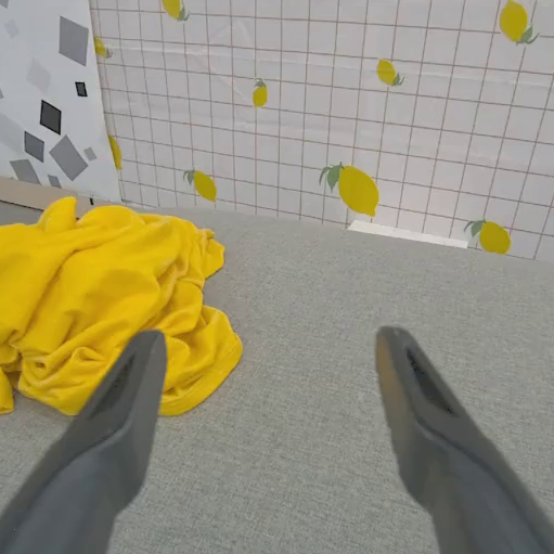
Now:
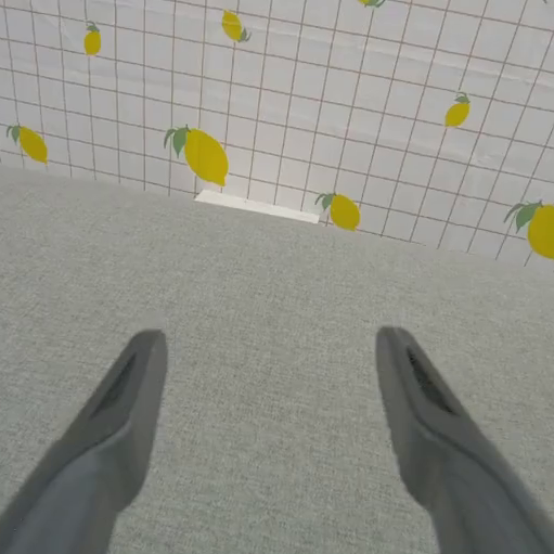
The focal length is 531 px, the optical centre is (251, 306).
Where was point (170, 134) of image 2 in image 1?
[325, 172]
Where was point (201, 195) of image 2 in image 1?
[352, 225]
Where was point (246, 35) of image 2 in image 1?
[399, 79]
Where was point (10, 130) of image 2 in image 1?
[186, 174]
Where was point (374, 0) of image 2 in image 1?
[526, 38]
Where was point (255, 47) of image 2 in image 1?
[408, 89]
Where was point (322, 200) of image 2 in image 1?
[471, 226]
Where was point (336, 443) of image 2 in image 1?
[523, 426]
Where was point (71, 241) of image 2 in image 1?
[285, 269]
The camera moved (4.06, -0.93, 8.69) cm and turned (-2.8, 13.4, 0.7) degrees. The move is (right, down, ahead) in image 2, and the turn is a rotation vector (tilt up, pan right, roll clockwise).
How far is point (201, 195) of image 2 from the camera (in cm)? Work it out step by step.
In image 1: (352, 225)
Lens distortion: small
Corrected for the turn = (352, 225) rotated by (2.8, -13.4, -0.7) degrees = (226, 199)
Shift in x = 226 - 201 = 25 px
Pixels from centre = 226 - 251 = -25 px
Depth = (focal length * move right - pixels from centre * move ahead) / shift = (531 * 4.06 - (-25) * 8.69) / 25 = (2155.86 - (-217.25)) / 25 = 2373.11 / 25 = 94.9 cm
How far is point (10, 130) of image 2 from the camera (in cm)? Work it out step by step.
In image 1: (186, 174)
Lens distortion: small
Corrected for the turn = (186, 174) rotated by (2.8, -13.4, -0.7) degrees = (50, 139)
Shift in x = 50 - 10 = 40 px
Pixels from centre = 50 - 251 = -201 px
Depth = (focal length * move right - pixels from centre * move ahead) / shift = (531 * 4.06 - (-201) * 8.69) / 40 = (2155.86 - (-1746.69)) / 40 = 3902.55 / 40 = 97.6 cm
